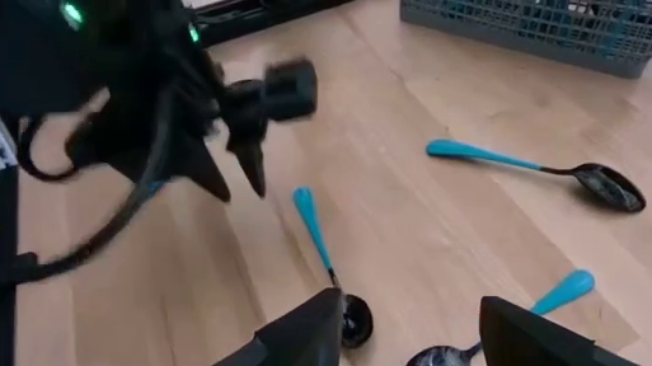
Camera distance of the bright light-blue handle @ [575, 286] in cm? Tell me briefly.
It's roughly 31.4 cm from the lens.
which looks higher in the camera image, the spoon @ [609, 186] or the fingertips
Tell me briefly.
In the camera image, the spoon @ [609, 186] appears higher than the fingertips.
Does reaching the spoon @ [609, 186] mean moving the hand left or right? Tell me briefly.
Should be right.
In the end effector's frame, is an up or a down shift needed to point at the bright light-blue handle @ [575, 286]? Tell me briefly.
Move down.
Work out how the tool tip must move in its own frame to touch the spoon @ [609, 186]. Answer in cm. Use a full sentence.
You'd move 19.0 cm to the right, 3.3 cm down and 25.1 cm forward.
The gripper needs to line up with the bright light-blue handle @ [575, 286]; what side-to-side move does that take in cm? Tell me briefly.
From here, 14.1 cm to the right.
